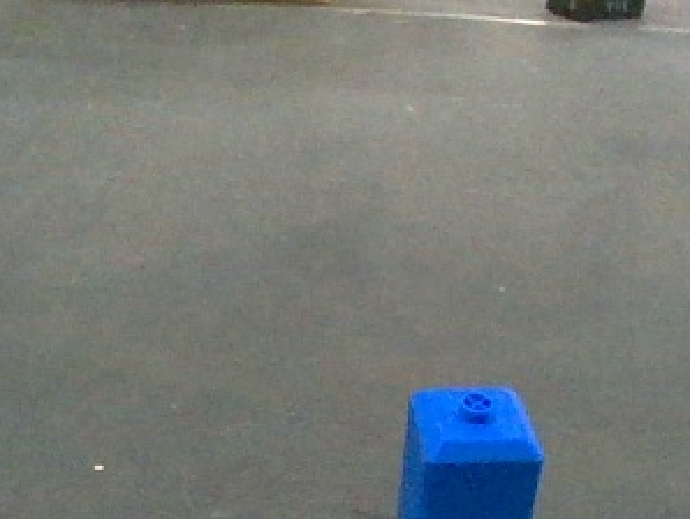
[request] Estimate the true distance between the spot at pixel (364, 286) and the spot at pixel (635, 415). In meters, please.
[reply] Somewhere around 0.197 meters.
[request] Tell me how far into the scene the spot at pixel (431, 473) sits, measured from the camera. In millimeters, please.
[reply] Roughly 337 millimeters from the viewpoint.
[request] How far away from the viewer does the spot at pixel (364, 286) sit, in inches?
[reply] 24.1 inches.
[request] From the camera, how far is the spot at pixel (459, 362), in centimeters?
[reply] It's about 52.9 centimeters away.
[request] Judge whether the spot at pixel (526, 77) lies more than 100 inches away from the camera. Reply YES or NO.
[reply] NO
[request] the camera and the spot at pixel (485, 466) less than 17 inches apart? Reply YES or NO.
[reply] YES
